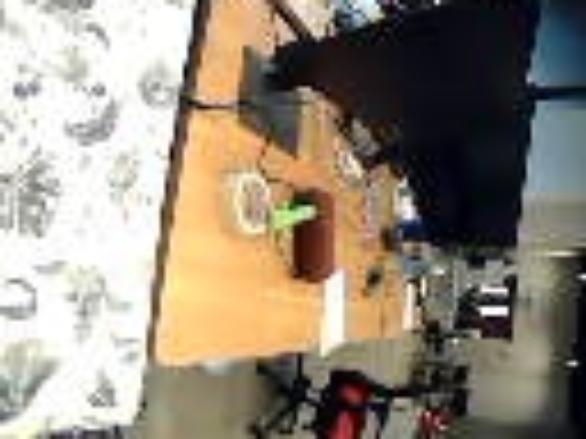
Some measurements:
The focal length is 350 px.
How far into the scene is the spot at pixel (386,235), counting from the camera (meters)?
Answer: 1.485 m, roughly.
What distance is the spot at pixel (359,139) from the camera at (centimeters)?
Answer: The depth is 120.8 cm.
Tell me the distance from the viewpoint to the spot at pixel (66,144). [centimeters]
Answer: About 29.2 cm.
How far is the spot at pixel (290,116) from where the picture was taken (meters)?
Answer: Approximately 0.781 m.
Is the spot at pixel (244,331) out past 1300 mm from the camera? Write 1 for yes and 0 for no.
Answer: 0
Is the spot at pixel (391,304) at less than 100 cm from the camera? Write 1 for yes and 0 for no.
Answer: 0
